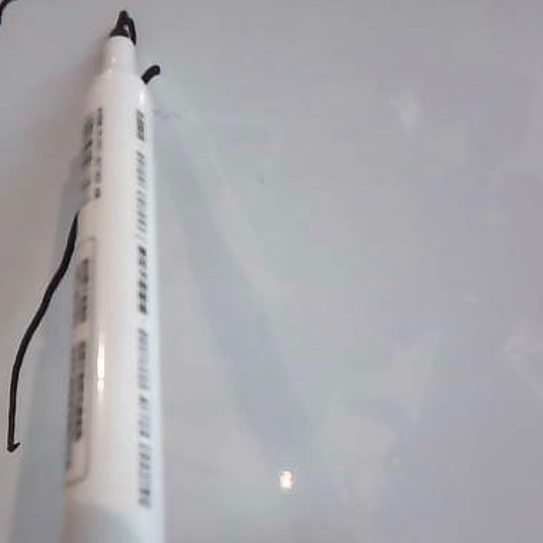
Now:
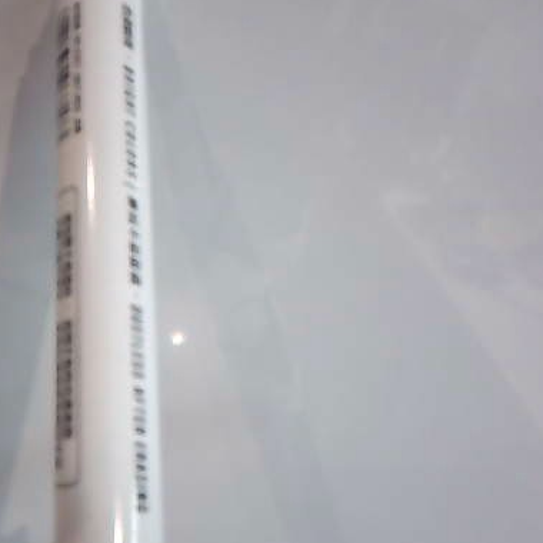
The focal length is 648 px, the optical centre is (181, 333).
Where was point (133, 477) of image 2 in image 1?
moved
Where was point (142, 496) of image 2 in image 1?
moved
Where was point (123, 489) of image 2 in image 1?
moved
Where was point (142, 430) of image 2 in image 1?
moved
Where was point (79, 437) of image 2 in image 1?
moved
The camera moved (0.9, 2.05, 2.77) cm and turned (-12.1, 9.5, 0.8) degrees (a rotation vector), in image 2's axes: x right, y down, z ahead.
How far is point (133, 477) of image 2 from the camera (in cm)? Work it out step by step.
Same point in image 1: it moved, so can't triangulate
Depth by eye ≈ 9.1 cm
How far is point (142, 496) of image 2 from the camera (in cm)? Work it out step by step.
Same point in image 1: it moved, so can't triangulate
Depth by eye ≈ 9.1 cm
